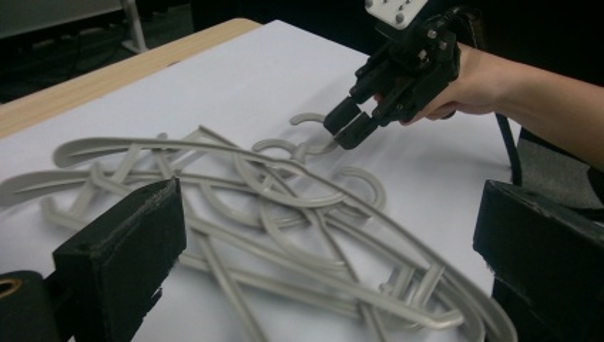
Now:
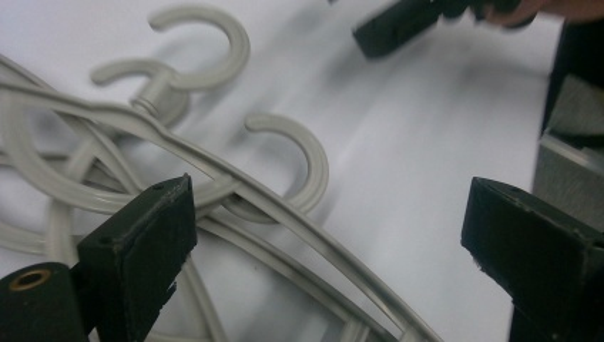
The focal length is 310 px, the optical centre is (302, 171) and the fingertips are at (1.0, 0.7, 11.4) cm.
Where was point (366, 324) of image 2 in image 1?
[412, 265]
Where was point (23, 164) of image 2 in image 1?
[249, 180]
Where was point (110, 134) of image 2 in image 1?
[280, 173]
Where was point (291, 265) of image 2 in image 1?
[372, 237]
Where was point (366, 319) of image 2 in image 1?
[414, 262]
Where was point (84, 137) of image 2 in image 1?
[266, 173]
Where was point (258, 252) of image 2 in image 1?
[355, 232]
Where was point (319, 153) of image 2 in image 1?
[381, 187]
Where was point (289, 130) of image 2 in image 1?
[364, 175]
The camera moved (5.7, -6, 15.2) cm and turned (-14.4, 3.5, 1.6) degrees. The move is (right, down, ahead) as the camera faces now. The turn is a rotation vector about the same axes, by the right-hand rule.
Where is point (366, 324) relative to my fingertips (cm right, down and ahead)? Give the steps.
Match in image 1: (412, 265)
Lens distortion: small
With the camera's turn undone = (412, 265) rotated by (14.4, -3.5, -1.6) degrees = (388, 181)
Parallax in y = 181 - 324 = -143 px
Pixels from centre = 181 - 171 = 10 px
Depth = (focal length * move down - pixels from centre * move ahead) / parallax = (310 * (-6) - 10 * 15.2) / (-143) = (-1860 - 152) / (-143) = -2012 / (-143) = 14.1 cm
Right of the camera = (x - centre x) * depth / focal length = (366 - 302) * 14.1 / 310 = 2.9 cm
Down from the camera = (y - centre y) * depth / focal length = (324 - 171) * 14.1 / 310 = 7.0 cm
From the fingertips = (right, down, depth) - fingertips = (2.9, 7.0, 14.1) - (1.0, 0.7, 11.4) = (1.9, 6.3, 2.7) cm
If I closed now, would that point be between the fingertips? no
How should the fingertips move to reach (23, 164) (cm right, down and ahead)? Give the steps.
Match in image 1: (249, 180)
Lens distortion: small
With the camera's turn undone = (249, 180) rotated by (14.4, -3.5, -1.6) degrees = (227, 102)
Parallax in x = 227 - 23 = 204 px
Pixels from centre = 227 - 302 = -75 px
Depth = (focal length * move right - pixels from centre * move ahead) / parallax = (310 * 5.7 - (-75) * 15.2) / 204 = (1767 - (-1140)) / 204 = 2907 / 204 = 14.2 cm
Right of the camera = (x - centre x) * depth / focal length = (23 - 302) * 14.2 / 310 = -12.8 cm
Down from the camera = (y - centre y) * depth / focal length = (164 - 171) * 14.2 / 310 = -0.3 cm
From the fingertips = (right, down, depth) - fingertips = (-12.8, -0.3, 14.2) - (1.0, 0.7, 11.4) = (-13.8, -1.0, 2.8) cm
If I closed now, would that point be between the fingertips? no
